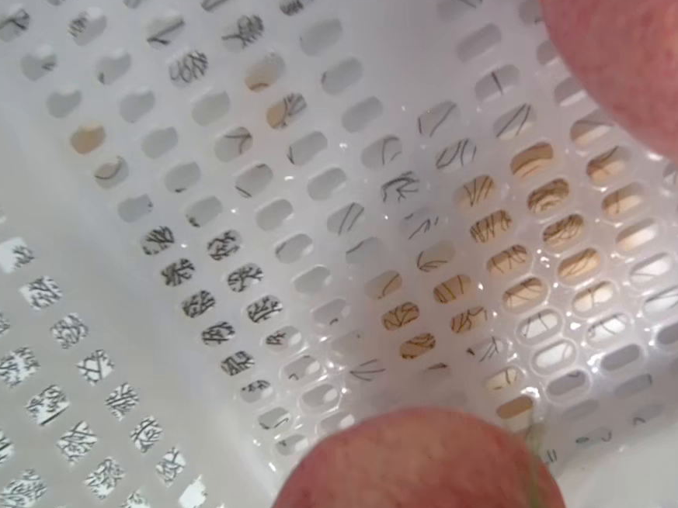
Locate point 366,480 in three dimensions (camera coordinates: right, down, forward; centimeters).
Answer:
(0.5, 3.6, 9.0)

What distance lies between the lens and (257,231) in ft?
0.466

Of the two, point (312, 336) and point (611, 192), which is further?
point (312, 336)

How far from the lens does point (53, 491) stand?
12.7cm

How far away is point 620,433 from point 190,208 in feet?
0.428

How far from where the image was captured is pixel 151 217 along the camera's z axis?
5.72 inches

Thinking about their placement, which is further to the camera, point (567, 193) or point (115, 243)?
point (115, 243)

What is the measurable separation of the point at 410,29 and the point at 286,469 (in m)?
0.122

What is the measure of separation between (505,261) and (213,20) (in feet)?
0.297

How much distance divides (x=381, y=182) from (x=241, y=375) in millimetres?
66

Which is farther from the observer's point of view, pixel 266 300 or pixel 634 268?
pixel 266 300

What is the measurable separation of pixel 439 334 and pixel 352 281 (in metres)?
0.028

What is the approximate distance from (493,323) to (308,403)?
5.8 centimetres

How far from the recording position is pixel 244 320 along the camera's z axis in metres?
0.150

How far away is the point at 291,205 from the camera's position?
13.8cm

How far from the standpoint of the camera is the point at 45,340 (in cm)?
13.6

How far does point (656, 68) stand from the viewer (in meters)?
0.069

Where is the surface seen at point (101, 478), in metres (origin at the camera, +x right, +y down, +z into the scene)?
(-0.056, 0.050, 0.135)

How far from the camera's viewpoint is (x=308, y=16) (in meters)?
0.124

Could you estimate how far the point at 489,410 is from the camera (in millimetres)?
146

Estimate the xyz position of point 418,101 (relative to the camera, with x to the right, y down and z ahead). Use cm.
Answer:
(2.0, -3.5, 12.5)
